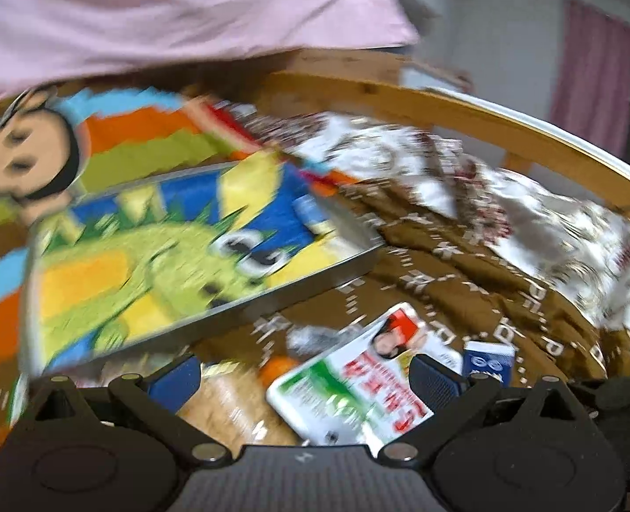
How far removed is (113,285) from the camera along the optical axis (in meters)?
0.288

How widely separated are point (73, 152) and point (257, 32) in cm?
48.6

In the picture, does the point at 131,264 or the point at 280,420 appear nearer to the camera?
the point at 280,420

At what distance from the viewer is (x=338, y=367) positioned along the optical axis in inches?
8.49

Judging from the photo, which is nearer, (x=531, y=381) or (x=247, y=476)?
(x=247, y=476)

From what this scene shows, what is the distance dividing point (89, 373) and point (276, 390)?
0.473 ft

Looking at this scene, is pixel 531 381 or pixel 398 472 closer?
pixel 398 472

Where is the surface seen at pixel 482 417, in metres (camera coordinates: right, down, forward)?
(0.046, 0.043, 0.073)

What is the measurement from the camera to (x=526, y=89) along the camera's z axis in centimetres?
182.9

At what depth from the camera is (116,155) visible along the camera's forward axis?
0.426 metres

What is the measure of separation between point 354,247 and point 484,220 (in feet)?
0.578

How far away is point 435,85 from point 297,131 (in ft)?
1.236

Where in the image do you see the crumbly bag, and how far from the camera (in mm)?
(232,408), 181 mm

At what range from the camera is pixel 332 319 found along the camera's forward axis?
0.943 feet

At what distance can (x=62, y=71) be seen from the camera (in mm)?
425

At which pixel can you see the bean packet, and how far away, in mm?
(356, 382), 208 mm

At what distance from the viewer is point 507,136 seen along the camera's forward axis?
17.57 inches

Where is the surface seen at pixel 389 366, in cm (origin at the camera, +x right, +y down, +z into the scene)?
(5.6, 8.3, 23.3)

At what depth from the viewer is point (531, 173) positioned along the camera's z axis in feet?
1.441
